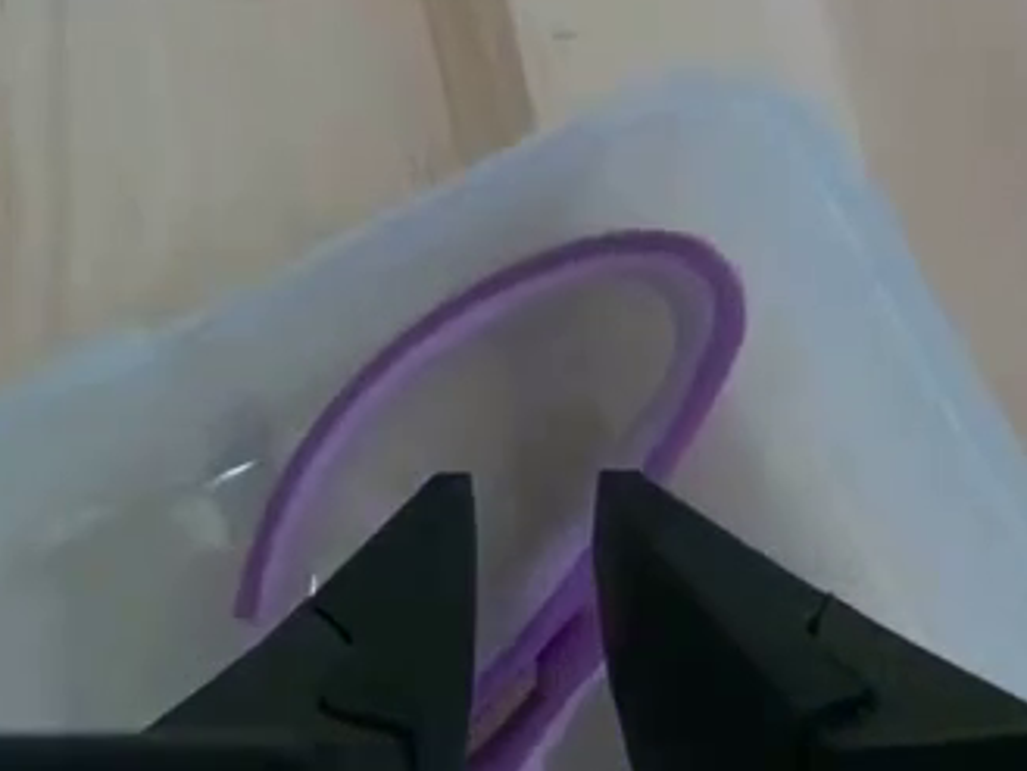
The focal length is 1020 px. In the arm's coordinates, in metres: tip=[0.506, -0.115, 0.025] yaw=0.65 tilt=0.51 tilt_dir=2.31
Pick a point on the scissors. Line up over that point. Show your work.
Scissors: pixel (513, 391)
Going straight down, the gripper lands at: (544, 525)
Error right in the picture ≈ -0.004 m
Error up in the picture ≈ 0.018 m
Picture right, in the arm's axes = (cos(yaw), sin(yaw)) = (cos(0.65), sin(0.65)) = (0.796, 0.605)
Picture up, in the arm's axes = (-sin(yaw), cos(yaw)) = (-0.605, 0.796)
Move = error right * picture right + error up * picture up = -0.004 * (0.796, 0.605) + 0.018 * (-0.605, 0.796) = (-0.014, 0.012) m
Goal = tip + move = (0.506, -0.115) + (-0.014, 0.012) = (0.492, -0.103) m
Distance to move = sqrt((-0.014)^2 + 0.012^2) = 0.018 m
Lined up before moving (within 0.02 m)? 0.018 < 0.02, so yes
